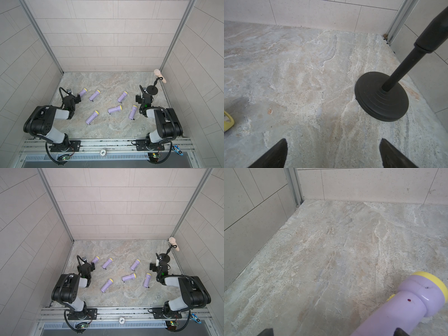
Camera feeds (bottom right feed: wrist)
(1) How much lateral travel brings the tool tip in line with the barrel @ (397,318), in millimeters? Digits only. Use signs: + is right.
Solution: 66
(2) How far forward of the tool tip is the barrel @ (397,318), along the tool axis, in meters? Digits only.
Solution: 0.028
